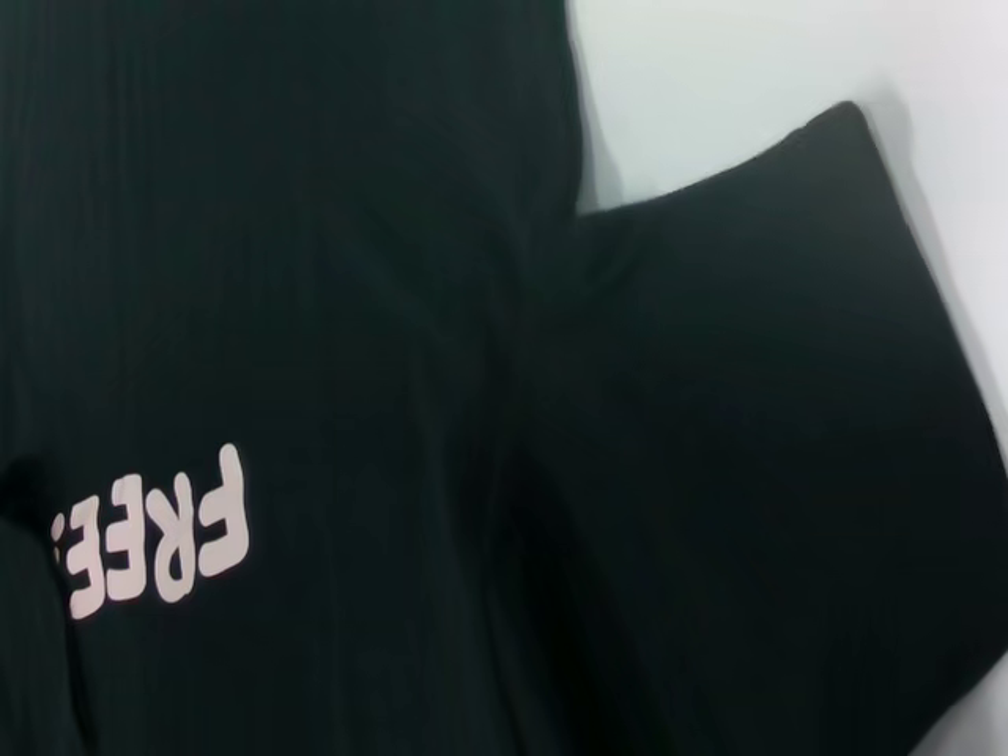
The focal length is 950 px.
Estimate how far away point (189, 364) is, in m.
0.41
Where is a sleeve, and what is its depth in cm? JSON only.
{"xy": [761, 437], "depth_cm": 22.8}
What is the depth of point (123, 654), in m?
0.42
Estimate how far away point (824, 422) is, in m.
0.22
